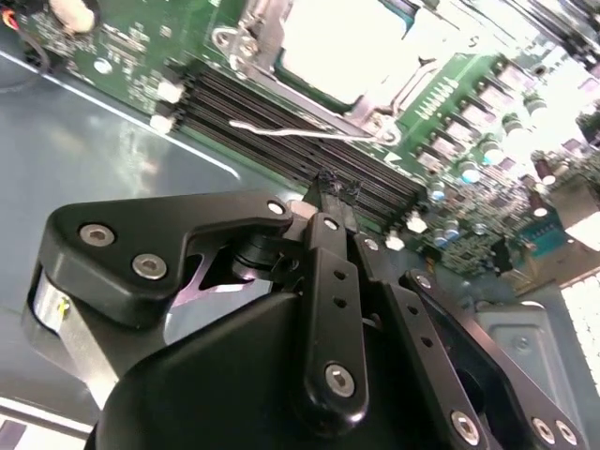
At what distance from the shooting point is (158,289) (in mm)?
68

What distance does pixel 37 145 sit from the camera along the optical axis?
0.169m

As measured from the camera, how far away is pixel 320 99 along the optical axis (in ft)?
0.585

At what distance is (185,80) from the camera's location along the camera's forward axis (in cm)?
17.5

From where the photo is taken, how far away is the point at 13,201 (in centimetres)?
15.1

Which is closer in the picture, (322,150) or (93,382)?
(93,382)

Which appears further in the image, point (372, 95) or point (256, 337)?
point (372, 95)

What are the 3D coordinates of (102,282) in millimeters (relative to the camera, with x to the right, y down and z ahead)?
(-35, 11, 65)

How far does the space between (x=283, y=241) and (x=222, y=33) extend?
4.45 inches

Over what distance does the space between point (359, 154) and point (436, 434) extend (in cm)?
15.8

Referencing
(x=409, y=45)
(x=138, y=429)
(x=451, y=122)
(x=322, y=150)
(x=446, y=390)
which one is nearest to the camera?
(x=138, y=429)

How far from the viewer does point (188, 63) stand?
181 mm

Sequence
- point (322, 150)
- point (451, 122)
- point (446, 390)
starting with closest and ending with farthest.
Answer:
point (446, 390) → point (451, 122) → point (322, 150)

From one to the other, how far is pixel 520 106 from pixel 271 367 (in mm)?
166

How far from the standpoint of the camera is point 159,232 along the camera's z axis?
0.080 metres

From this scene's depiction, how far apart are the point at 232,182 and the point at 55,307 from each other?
0.485 feet

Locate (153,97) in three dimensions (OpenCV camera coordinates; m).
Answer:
(-0.079, -0.068, 0.200)

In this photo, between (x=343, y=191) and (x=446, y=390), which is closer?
(x=446, y=390)

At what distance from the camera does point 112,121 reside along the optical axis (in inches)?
7.79

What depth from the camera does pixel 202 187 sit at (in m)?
0.201

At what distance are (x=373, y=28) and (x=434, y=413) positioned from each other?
0.461ft

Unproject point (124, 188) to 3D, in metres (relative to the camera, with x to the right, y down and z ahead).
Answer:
(-0.084, -0.016, 0.178)

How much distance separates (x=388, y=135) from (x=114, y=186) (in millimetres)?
138
